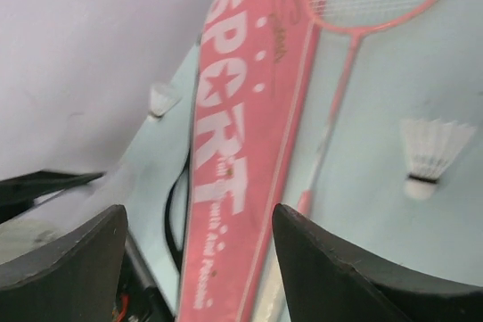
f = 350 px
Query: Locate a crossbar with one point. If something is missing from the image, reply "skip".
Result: skip
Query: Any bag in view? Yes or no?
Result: yes
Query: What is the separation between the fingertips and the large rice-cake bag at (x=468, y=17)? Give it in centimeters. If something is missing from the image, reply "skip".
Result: skip
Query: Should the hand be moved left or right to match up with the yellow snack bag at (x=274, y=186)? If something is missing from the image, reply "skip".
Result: skip
